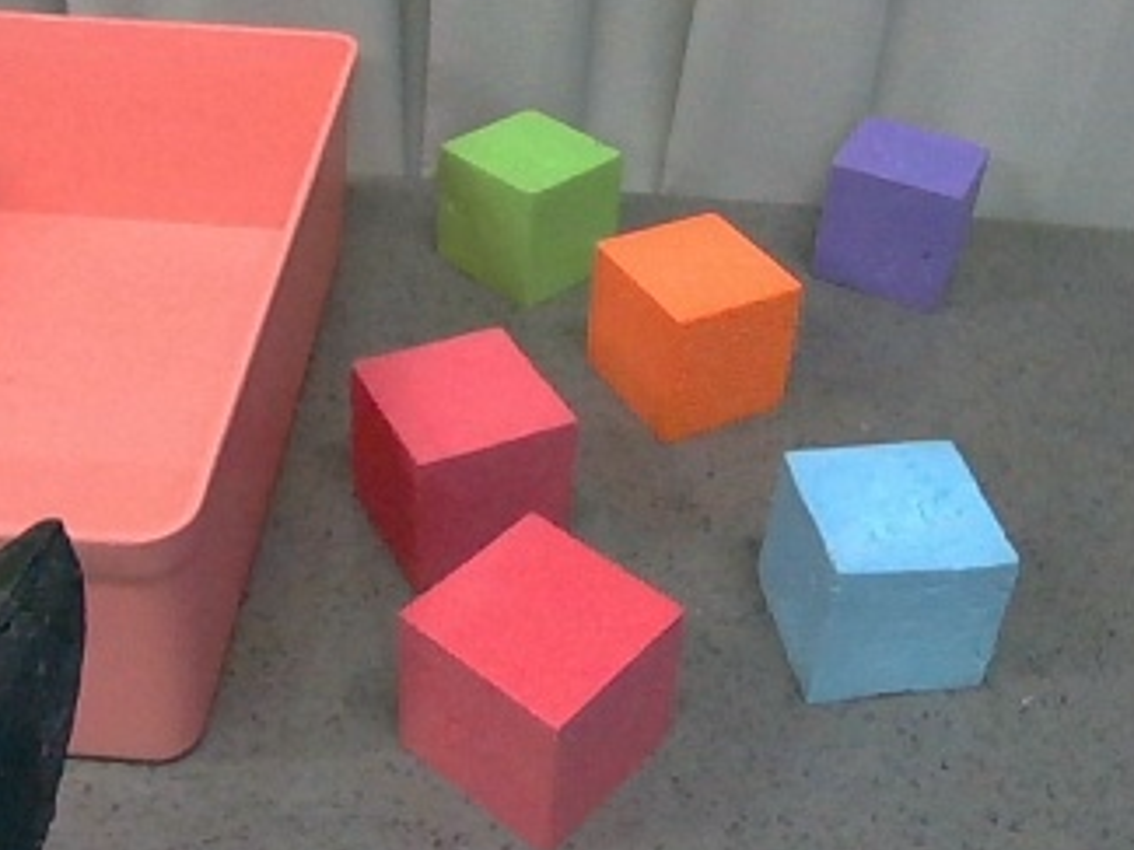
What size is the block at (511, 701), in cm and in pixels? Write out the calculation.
Actual size ≈ 7.9 cm
Edges: (451, 778), (618, 567)
Size in pixels = √((618 − 451)² + (778 − 567)²) = 269 px
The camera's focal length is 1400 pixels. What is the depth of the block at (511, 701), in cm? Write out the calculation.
Distance = focal length × actual size ÷ size in pixels = 1400 × 7.9 ÷ 269 = 41.1 cm
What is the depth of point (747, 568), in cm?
50.4
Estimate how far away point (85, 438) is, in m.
0.539
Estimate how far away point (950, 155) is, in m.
0.648
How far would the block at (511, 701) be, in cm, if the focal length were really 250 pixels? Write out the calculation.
Distance = focal length × actual size ÷ size in pixels = 250 × 7.9 ÷ 269 = 7.3 cm
